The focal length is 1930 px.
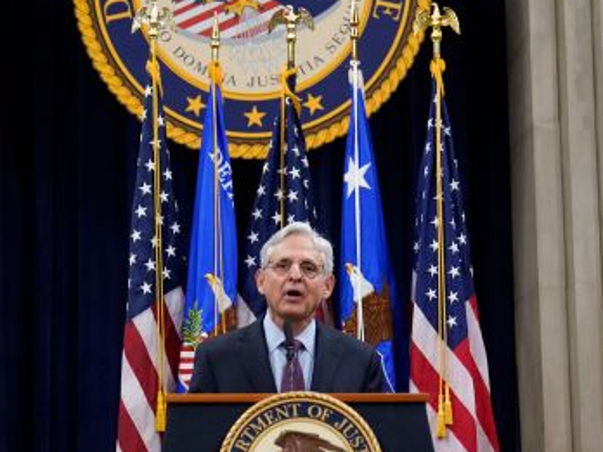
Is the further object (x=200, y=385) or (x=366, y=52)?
(x=366, y=52)

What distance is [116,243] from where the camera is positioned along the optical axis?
9696mm

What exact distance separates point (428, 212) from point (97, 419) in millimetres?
2083

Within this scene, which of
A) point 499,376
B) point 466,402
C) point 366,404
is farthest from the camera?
point 499,376

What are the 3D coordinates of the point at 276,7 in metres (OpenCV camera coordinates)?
(-0.13, -1.11, 9.77)

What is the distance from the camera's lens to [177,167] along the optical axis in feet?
32.0

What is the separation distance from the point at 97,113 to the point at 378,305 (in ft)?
6.86

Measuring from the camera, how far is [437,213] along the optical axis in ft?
28.0

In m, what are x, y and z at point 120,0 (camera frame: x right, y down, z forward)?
(-0.91, -1.13, 9.69)

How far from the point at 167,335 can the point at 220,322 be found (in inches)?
11.9

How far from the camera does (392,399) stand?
4403mm

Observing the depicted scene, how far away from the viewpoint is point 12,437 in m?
9.50

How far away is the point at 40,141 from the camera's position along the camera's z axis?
31.9ft

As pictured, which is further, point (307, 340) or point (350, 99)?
point (350, 99)

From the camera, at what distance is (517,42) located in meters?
9.74

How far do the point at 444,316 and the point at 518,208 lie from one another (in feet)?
4.78

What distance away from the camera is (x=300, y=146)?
29.0ft

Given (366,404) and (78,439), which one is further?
(78,439)

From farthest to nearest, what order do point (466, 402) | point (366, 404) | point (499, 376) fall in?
point (499, 376), point (466, 402), point (366, 404)

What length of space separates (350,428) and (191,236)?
4464mm

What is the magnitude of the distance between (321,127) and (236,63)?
1.81 ft

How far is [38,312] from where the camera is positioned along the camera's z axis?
9.59 m

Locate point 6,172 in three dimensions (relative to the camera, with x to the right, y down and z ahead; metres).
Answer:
(-1.48, -0.27, 9.69)
